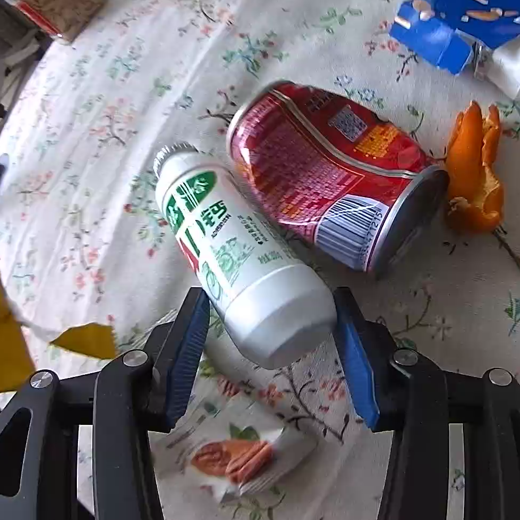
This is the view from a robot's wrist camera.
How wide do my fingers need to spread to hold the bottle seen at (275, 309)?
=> ~32 mm
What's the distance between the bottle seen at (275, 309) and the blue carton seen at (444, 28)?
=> ~153 mm
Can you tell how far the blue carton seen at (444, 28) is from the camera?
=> ~129 mm
